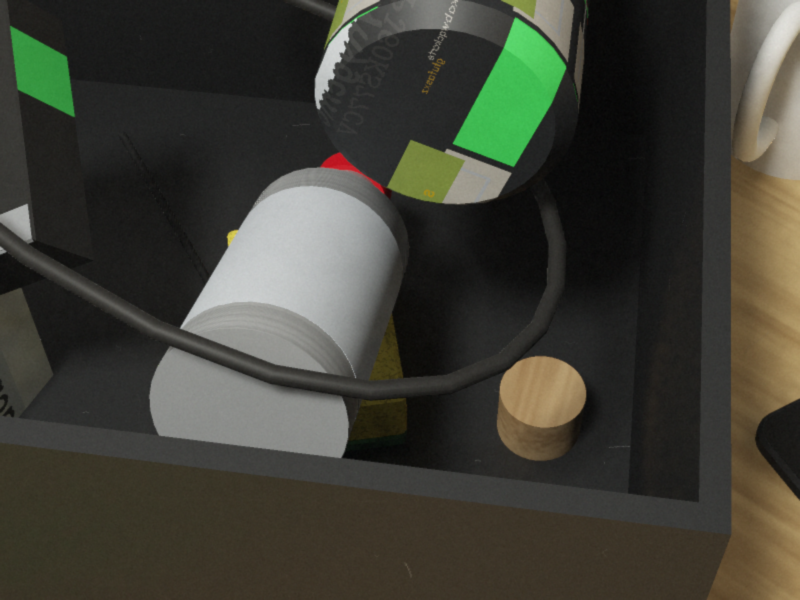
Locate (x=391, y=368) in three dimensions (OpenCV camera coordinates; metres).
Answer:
(-0.003, 0.025, 0.487)

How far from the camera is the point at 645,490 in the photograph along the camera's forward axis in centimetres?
42.9

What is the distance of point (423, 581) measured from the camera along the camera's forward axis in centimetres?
33.7

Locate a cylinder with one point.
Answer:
(540, 408)

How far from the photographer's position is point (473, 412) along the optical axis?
1.696 feet

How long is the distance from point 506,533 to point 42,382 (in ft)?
0.879

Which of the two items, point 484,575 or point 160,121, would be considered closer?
point 484,575

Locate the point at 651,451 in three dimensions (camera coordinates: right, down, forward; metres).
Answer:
(0.079, 0.048, 0.424)

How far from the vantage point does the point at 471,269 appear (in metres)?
0.561

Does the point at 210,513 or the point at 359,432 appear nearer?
the point at 210,513

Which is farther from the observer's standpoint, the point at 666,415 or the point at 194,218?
the point at 194,218

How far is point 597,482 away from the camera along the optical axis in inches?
19.58

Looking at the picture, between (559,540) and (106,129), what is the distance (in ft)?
1.221

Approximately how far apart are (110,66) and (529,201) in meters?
0.205

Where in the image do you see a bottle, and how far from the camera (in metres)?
(290,312), 0.386 metres

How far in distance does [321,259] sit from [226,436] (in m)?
0.062

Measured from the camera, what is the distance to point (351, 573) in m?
0.340

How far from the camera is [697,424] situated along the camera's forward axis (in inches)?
12.59

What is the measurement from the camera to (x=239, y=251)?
423mm
